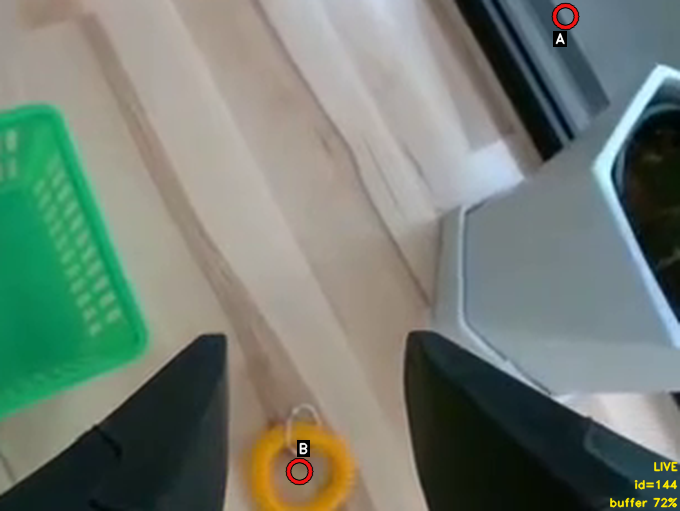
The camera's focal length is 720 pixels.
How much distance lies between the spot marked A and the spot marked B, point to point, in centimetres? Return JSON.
{"value_cm": 177.0}
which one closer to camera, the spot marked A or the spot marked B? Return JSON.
{"value": "spot marked B"}
